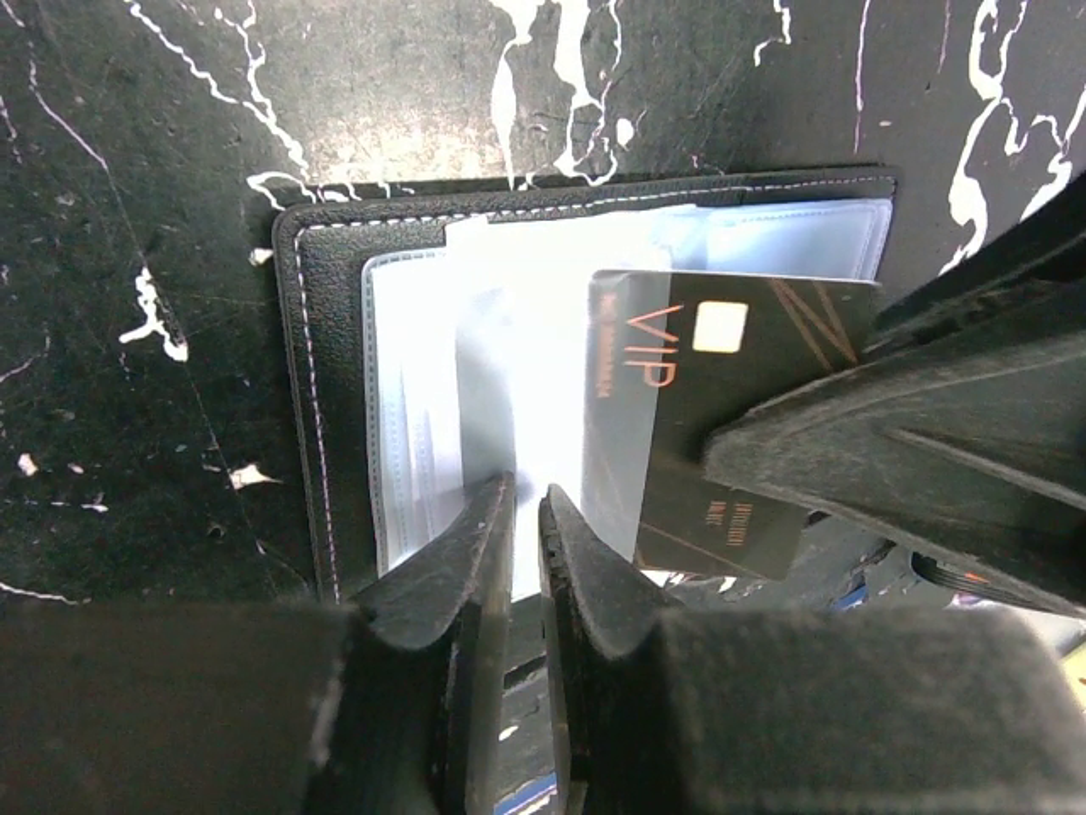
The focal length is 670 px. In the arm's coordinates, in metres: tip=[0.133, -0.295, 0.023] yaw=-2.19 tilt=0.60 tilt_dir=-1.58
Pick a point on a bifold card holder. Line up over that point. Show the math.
Bifold card holder: at (435, 309)
Spot straight below the gripper: (514, 487)
Offset right in the image ≈ -0.015 m
Offset up in the image ≈ 0.045 m
Image right, in the arm's axes = (cos(yaw), sin(yaw)) = (cos(-2.19), sin(-2.19)) = (-0.580, -0.814)
Image up, in the arm's axes = (-sin(yaw), cos(yaw)) = (0.814, -0.580)
Move = offset right * image right + offset up * image up = -0.015 * (-0.580, -0.814) + 0.045 * (0.814, -0.580) = (0.045, -0.014) m
Goal = tip + move = (0.133, -0.295) + (0.045, -0.014) = (0.178, -0.309) m
Length of the move = sqrt(0.045^2 + (-0.014)^2) = 0.047 m
Lined up before moving (within 0.02 m)? 0.047 >= 0.02, so no
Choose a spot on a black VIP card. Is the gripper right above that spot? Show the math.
Black VIP card: at (688, 347)
Spot straight below the gripper: (514, 487)
Offset right in the image ≈ 0.032 m
Offset up in the image ≈ 0.035 m
Image right, in the arm's axes = (cos(yaw), sin(yaw)) = (cos(-2.19), sin(-2.19)) = (-0.580, -0.814)
Image up, in the arm's axes = (-sin(yaw), cos(yaw)) = (0.814, -0.580)
Move = offset right * image right + offset up * image up = 0.032 * (-0.580, -0.814) + 0.035 * (0.814, -0.580) = (0.010, -0.046) m
Goal = tip + move = (0.133, -0.295) + (0.010, -0.046) = (0.143, -0.341) m
Length of the move = sqrt(0.010^2 + (-0.046)^2) = 0.047 m
Lined up (within 0.02 m)? 0.047 >= 0.02, so no
